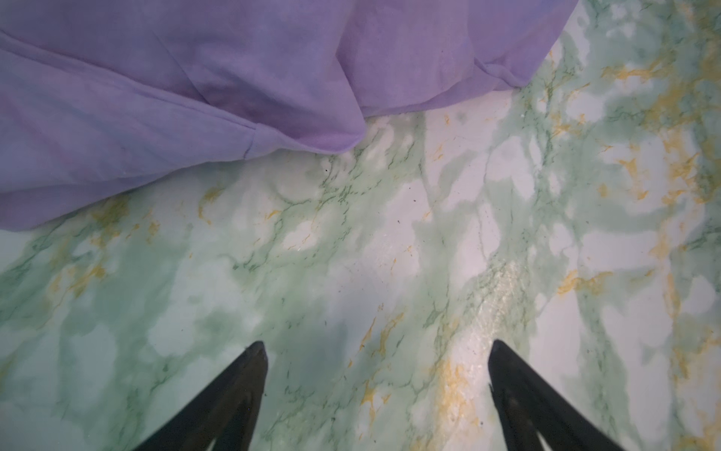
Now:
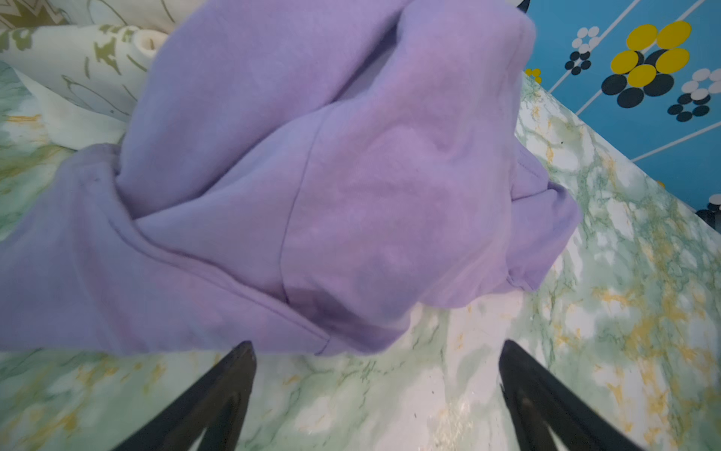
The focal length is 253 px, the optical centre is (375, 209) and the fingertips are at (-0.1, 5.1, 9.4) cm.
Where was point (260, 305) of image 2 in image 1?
[170, 103]
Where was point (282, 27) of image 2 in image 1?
out of view
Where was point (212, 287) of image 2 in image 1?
[112, 89]
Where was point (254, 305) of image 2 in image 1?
[164, 103]
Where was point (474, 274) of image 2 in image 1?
[424, 53]
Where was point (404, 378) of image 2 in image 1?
[383, 194]
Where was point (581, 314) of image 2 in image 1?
[587, 99]
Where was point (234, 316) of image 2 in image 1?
[150, 118]
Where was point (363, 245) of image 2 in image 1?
out of view
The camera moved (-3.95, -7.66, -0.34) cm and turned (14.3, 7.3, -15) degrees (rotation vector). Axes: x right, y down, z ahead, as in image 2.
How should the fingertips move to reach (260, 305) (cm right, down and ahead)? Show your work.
Match in image 1: (170, 103)
Lens distortion: small
With the camera's turn undone = (170, 103) rotated by (-14.3, -7.3, 15) degrees = (163, 111)
Disparity in y = 111 - 305 = -194 px
Pixels from centre = 111 - 209 = -98 px
Depth = (focal length * move down - pixels from centre * move ahead) / disparity = (253 * (-7.66) - (-98) * (-0.34)) / (-194) = (-1937.98 - 33.32) / (-194) = -1971.3 / (-194) = 10.2 cm
Right of the camera: about -4.7 cm
Down from the camera: about 3.7 cm
Offset = (right, down, depth) - fingertips = (-4.7, 3.7, 10.2) - (-0.1, 5.1, 9.4) = (-4.6, -1.4, 0.8) cm
Would closing now pinch that exact spot? maybe
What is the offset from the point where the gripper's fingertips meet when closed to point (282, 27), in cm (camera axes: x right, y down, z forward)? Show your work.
Match in image 1: out of view, so can't triangulate
Estimated depth: about 8.6 cm
Right of the camera: about -3.2 cm
Down from the camera: about -5.8 cm
Offset = (right, down, depth) - fingertips = (-3.2, -5.8, 8.6) - (-0.1, 5.1, 9.4) = (-3.1, -10.9, -0.8) cm
Would closing now pinch that exact spot? no
